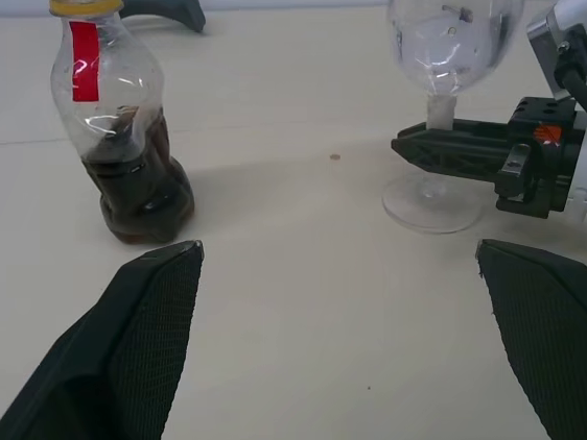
Which is nearer to us in this shot, pixel (543, 306) or pixel (567, 208)?

Pixel (543, 306), by the look of it.

What distance is there between the drink at (141, 188) and pixel (1, 432)?

I'd say 8 inches.

Which one is less deep in the scene, pixel (425, 11) or the drink at (141, 188)?

It's pixel (425, 11).

